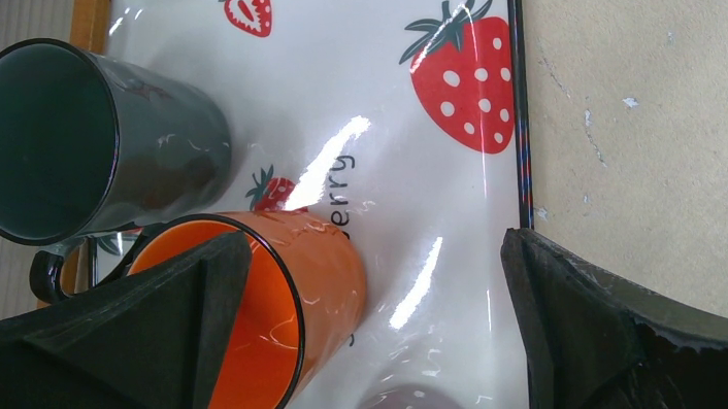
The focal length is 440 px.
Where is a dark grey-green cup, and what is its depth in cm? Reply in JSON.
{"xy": [94, 143], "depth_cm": 26.0}
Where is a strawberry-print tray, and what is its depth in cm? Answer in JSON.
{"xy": [340, 30], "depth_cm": 25.3}
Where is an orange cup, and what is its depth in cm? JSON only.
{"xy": [304, 298], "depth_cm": 16.7}
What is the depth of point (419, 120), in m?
0.242
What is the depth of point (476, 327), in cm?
23.1
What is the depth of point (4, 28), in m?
0.312
